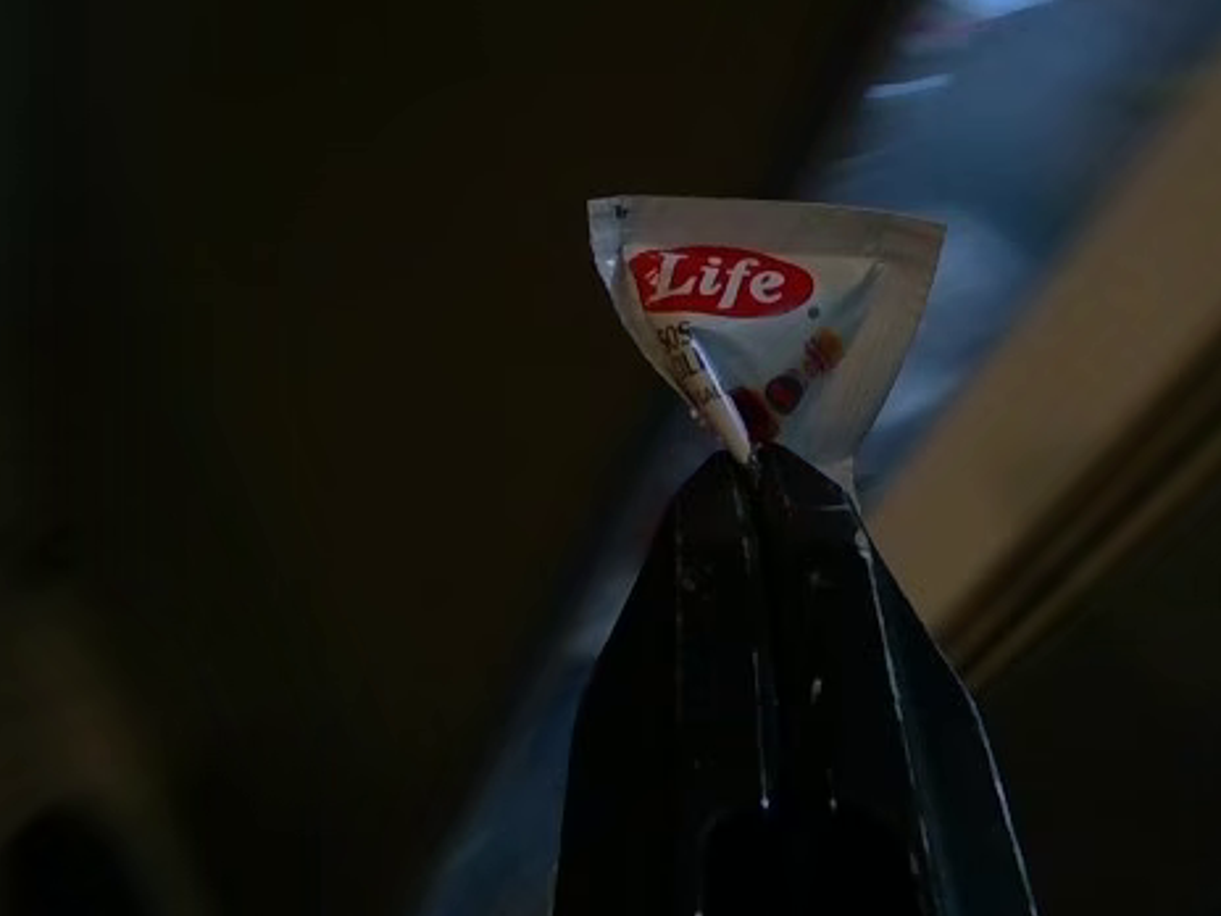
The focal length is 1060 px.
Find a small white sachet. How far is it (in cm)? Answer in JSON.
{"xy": [756, 314], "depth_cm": 10.9}
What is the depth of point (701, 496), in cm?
9.1
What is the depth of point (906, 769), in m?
0.068
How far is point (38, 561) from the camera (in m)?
0.867
